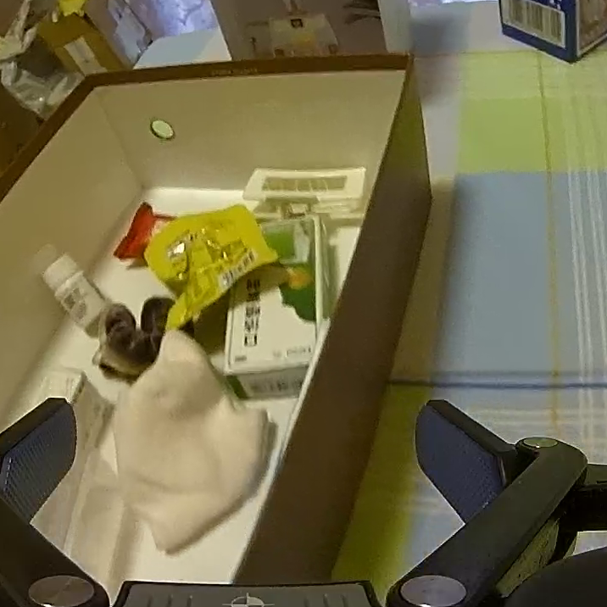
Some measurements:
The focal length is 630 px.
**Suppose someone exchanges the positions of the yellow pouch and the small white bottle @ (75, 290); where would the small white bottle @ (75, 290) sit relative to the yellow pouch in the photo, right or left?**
right

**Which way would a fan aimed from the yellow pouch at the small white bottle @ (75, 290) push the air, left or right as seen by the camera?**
left

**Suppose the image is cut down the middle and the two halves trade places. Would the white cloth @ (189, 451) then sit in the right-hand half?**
yes

